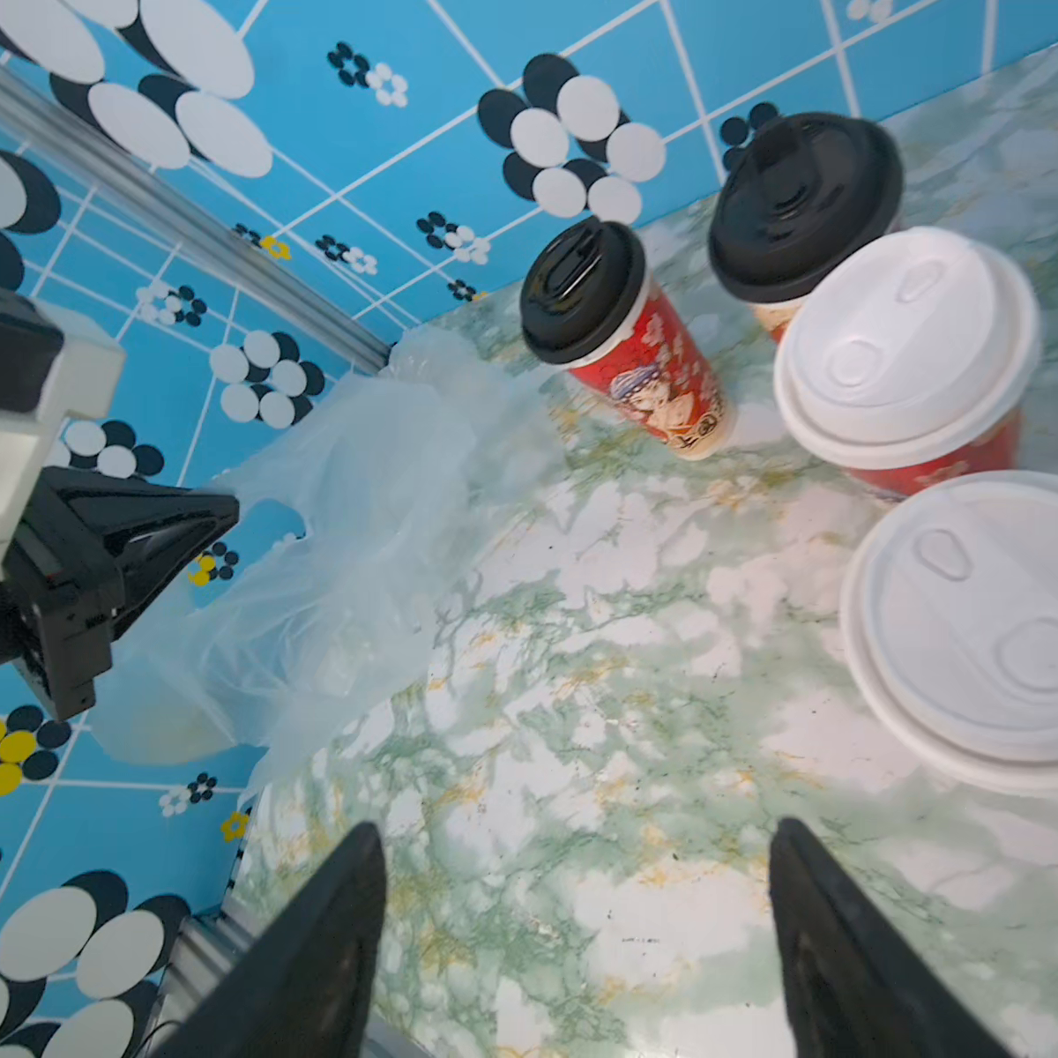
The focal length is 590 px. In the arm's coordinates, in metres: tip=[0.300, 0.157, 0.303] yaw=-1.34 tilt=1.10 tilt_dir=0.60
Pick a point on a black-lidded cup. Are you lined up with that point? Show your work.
Black-lidded cup: pixel (811, 196)
Where the gripper would land if it went straight down: (890, 874)
Offset right in the image ≈ 0.057 m, after correcting for the viewing angle (in raw pixels, the point is left of the landing spot)
Offset up in the image ≈ 0.240 m
Image right, in the arm's axes = (cos(yaw), sin(yaw)) = (cos(-1.34), sin(-1.34)) = (0.229, -0.973)
Image up, in the arm's axes = (-sin(yaw), cos(yaw)) = (0.973, 0.229)
Move = offset right × image right + offset up × image up = 0.057 × (0.229, -0.973) + 0.240 × (0.973, 0.229) = (0.247, -0.001) m
New position = tip + move = (0.300, 0.157) + (0.247, -0.001) = (0.547, 0.156) m
Length of the move = √(0.247² + (-0.001)²) = 0.247 m
Lined up (within 0.02 m)? 0.247 ≥ 0.02, so no
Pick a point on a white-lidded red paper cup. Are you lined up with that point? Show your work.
White-lidded red paper cup: pixel (911, 350)
Where the gripper would land if it went straight down: (890, 874)
Offset right in the image ≈ 0.073 m
Offset up in the image ≈ 0.149 m
Image right, in the arm's axes = (cos(yaw), sin(yaw)) = (cos(-1.34), sin(-1.34)) = (0.229, -0.973)
Image up, in the arm's axes = (-sin(yaw), cos(yaw)) = (0.973, 0.229)
Move = offset right × image right + offset up × image up = 0.073 × (0.229, -0.973) + 0.149 × (0.973, 0.229) = (0.162, -0.037) m
New position = tip + move = (0.300, 0.157) + (0.162, -0.037) = (0.462, 0.120) m
Length of the move = √(0.162² + (-0.037)²) = 0.166 m
Lined up (within 0.02 m)? 0.166 ≥ 0.02, so no
